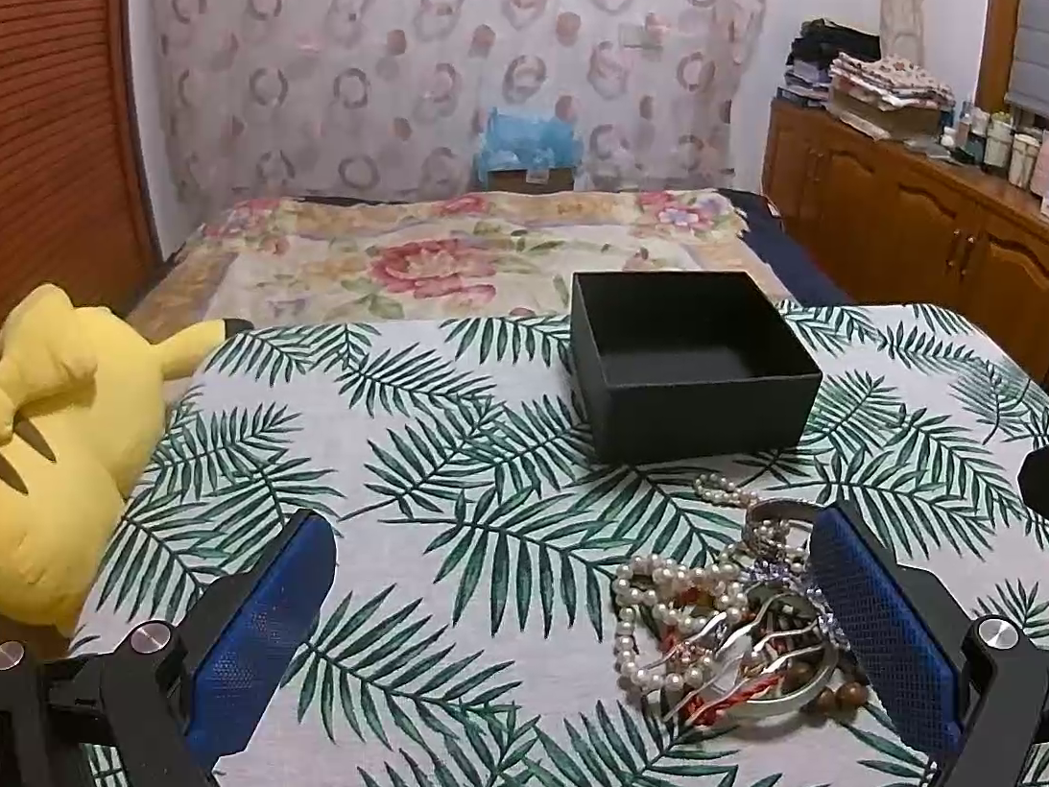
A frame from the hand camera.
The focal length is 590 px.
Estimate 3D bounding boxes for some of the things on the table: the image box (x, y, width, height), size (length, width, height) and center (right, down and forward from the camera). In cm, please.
- white pearl necklace: [612, 555, 137, 142], [6.3, 6.0, 2.4], [5.8, 10.2, 23.6] cm

